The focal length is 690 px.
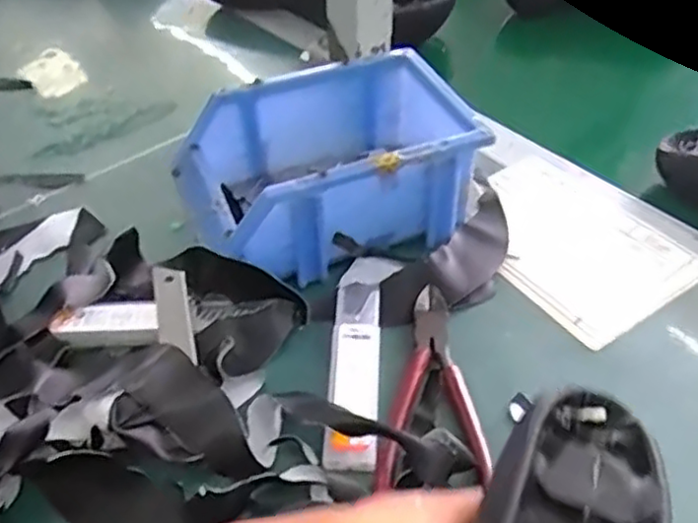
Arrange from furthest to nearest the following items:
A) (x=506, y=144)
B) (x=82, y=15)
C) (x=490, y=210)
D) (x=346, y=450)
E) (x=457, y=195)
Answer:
(x=82, y=15) > (x=506, y=144) > (x=490, y=210) > (x=457, y=195) > (x=346, y=450)

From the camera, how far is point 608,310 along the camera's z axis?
1.339 ft

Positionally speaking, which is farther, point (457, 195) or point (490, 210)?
point (490, 210)

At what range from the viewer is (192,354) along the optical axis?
1.211 ft

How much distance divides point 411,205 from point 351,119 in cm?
10.6

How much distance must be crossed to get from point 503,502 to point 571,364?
194mm

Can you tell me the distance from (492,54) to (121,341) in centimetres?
53.9

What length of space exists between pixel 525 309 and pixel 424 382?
0.278ft

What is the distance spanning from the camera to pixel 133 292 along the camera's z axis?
0.419 metres

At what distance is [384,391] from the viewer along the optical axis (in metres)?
0.359

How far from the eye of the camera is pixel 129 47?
0.928 meters

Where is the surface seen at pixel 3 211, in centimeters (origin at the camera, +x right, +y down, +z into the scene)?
(-24.5, -3.6, 48.7)

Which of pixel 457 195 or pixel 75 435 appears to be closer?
pixel 75 435

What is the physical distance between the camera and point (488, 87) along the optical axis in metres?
0.772

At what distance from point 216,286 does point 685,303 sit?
0.278 m

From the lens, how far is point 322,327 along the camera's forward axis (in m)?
0.388

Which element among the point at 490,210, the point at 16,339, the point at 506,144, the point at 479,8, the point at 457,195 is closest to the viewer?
the point at 16,339

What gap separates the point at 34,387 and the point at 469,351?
22.8cm

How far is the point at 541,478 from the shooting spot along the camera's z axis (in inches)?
8.20

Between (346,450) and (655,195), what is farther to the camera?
(655,195)

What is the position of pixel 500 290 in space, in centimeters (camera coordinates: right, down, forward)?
(9.1, 1.7, 41.6)

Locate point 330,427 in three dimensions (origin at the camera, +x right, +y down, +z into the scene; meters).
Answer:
(-0.009, 0.081, 0.335)

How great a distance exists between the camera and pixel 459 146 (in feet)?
1.307
